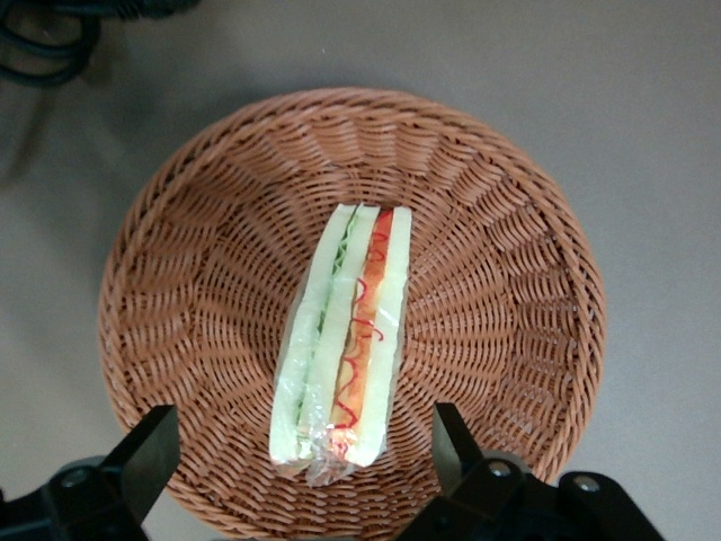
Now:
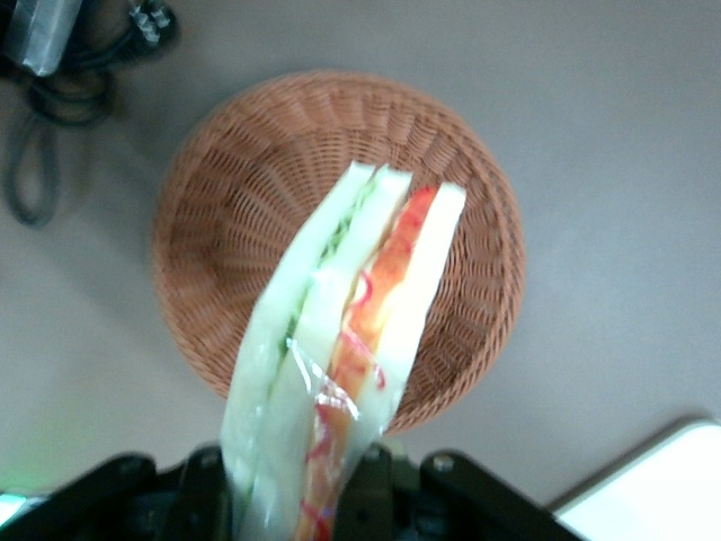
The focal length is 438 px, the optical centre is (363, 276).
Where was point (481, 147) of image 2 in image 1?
[582, 234]
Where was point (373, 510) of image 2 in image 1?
on the gripper
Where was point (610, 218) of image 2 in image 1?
[690, 340]
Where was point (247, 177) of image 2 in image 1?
[253, 201]
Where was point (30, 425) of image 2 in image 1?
out of view
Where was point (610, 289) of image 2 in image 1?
[669, 422]
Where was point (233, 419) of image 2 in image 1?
moved
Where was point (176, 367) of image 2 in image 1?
[107, 420]
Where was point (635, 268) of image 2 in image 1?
[705, 404]
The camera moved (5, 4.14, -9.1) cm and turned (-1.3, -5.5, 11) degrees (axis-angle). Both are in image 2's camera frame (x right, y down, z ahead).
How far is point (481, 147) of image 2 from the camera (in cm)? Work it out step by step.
Match in image 1: (582, 234)
Lens distortion: small
Without the rotation = (582, 234) rotated by (1.3, 5.5, -11) degrees = (624, 174)
Disparity in x = 624 - 481 = 143 px
Pixels from centre = 624 - 363 = 261 px
Depth = (focal length * move right - pixels from centre * move ahead) / disparity = (438 * 5 - 261 * (-9.1)) / 143 = (2190 - (-2375.1)) / 143 = 4565.1 / 143 = 31.9 cm
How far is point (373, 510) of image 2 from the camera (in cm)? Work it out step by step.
Match in image 1: it moves with the camera, so can't triangulate
Depth by eye: about 8.6 cm
